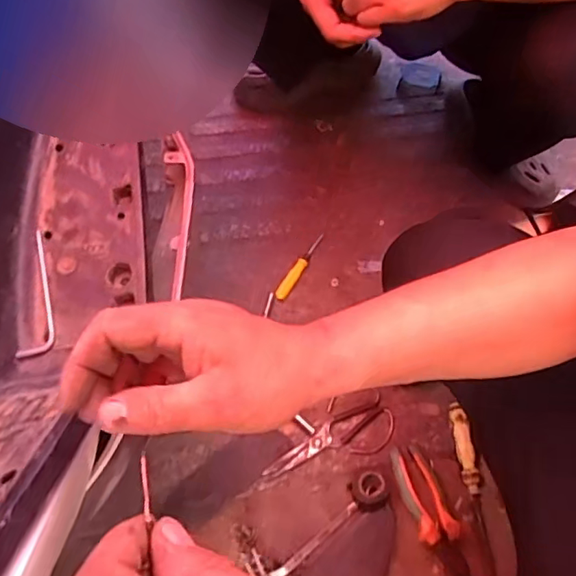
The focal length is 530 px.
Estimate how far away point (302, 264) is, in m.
0.915
